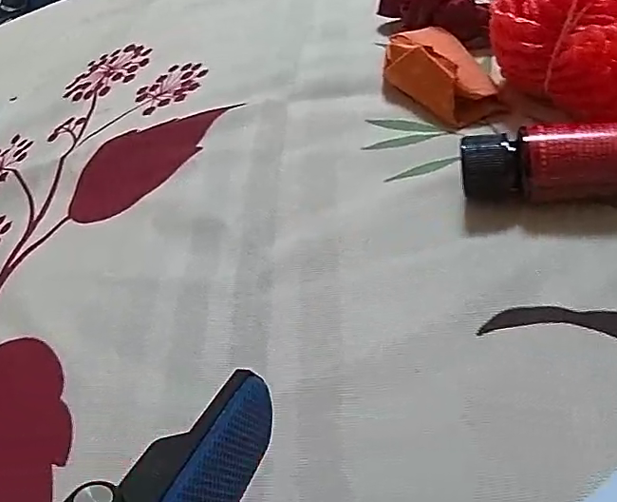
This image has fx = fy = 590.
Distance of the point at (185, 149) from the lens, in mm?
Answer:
237mm.
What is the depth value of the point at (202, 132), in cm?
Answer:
24.2cm.
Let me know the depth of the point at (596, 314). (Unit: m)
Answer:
0.140m.
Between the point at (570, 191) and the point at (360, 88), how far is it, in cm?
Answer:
10.5cm.
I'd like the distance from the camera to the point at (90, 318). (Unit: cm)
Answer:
19.2cm.
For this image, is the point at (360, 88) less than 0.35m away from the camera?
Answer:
Yes.
